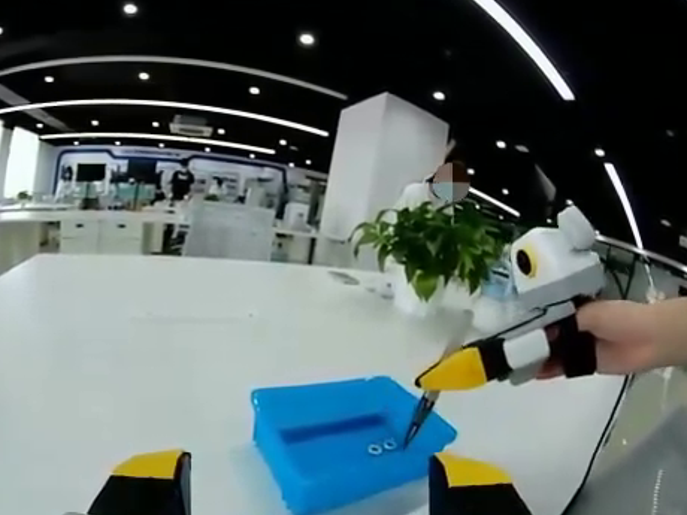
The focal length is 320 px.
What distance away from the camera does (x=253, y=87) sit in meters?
3.74

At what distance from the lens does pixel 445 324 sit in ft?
2.65

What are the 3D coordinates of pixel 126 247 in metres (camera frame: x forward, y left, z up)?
(2.088, 1.718, 0.143)

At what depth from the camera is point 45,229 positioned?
2.12 m

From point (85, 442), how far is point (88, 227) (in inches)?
99.20

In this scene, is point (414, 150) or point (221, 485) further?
point (414, 150)

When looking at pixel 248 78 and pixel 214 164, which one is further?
pixel 214 164

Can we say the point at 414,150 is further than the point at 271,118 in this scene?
No

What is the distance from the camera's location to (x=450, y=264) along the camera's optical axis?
0.74 meters

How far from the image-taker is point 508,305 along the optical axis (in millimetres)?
767

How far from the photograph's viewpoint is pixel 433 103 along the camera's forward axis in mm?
3366

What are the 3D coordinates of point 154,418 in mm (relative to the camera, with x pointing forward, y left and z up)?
(245, 190, -159)

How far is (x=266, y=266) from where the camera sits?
42.96 inches

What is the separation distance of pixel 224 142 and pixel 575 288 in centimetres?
537.0

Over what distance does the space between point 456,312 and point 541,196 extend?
1240 millimetres

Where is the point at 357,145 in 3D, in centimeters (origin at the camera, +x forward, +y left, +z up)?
(337.7, -17.6, 125.8)

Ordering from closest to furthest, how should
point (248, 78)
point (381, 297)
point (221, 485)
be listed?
point (221, 485) < point (381, 297) < point (248, 78)

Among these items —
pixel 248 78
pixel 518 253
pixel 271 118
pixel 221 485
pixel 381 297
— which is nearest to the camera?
pixel 221 485

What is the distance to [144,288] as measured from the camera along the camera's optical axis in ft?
2.00

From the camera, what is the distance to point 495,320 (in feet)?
2.56

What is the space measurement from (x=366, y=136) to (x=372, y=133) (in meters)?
0.11

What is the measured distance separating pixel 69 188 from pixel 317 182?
13.774 ft

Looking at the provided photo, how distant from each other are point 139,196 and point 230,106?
198.0 cm
